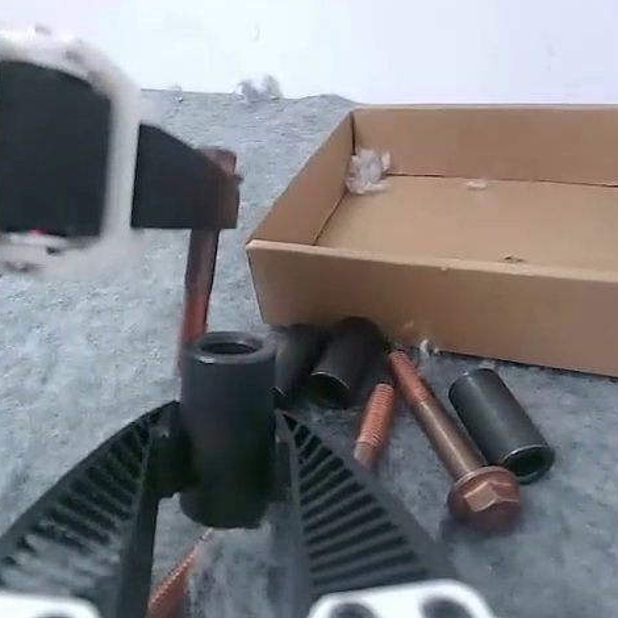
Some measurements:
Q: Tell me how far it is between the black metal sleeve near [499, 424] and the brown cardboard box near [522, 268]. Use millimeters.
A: 50
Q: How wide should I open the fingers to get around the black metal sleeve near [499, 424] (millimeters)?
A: 19
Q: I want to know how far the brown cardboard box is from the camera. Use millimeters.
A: 190
